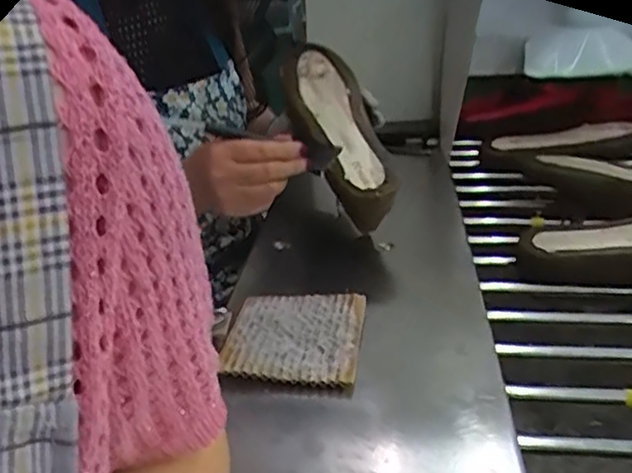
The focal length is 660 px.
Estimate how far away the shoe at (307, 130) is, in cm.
78.7
